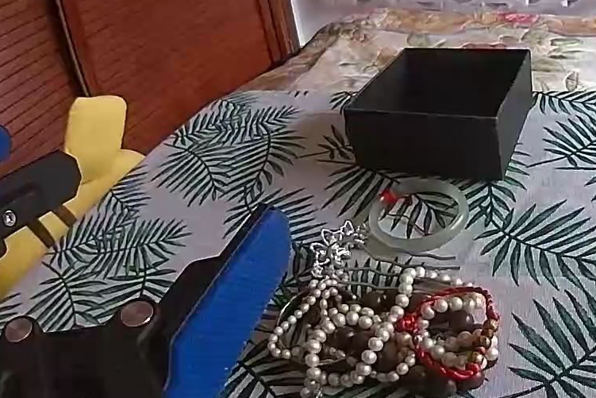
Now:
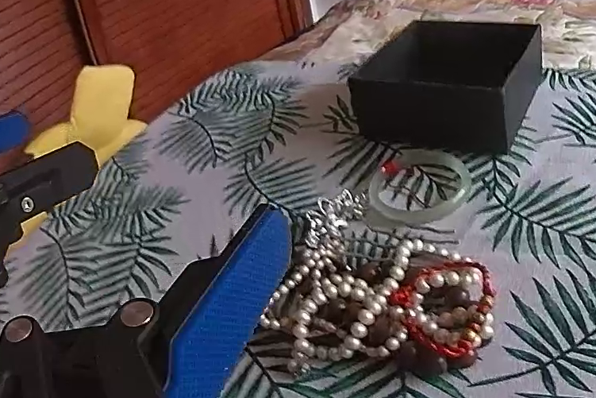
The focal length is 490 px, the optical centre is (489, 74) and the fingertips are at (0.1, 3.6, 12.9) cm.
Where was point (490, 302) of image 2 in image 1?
[494, 325]
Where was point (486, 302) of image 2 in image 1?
[490, 325]
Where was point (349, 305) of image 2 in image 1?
[357, 333]
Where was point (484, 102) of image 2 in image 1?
[478, 130]
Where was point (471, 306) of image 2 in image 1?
[476, 329]
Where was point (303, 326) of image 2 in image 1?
[314, 355]
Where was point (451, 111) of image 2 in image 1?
[446, 139]
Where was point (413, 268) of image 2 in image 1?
[417, 294]
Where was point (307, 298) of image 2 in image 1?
[316, 327]
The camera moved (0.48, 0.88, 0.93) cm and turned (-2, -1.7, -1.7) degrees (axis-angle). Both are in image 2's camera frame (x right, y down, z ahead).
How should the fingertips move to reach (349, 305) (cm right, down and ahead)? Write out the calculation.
Same point in image 1: (357, 333)
Lens distortion: too large to triangulate
Depth ≈ 22.2 cm
Right of the camera ≈ -7.1 cm
Down from the camera ≈ 11.7 cm
From the fingertips = (right, down, depth) - fingertips = (-7.1, 11.7, 22.2) - (0.1, 3.6, 12.9) = (-7.2, 8.1, 9.3) cm
Would closing now pinch that exact spot? no
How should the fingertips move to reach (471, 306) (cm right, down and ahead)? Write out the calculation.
Same point in image 1: (476, 329)
Lens distortion: too large to triangulate
Depth ≈ 22.7 cm
Right of the camera ≈ -0.9 cm
Down from the camera ≈ 11.7 cm
From the fingertips = (right, down, depth) - fingertips = (-0.9, 11.7, 22.7) - (0.1, 3.6, 12.9) = (-1.0, 8.1, 9.8) cm
Would closing now pinch that exact spot? no
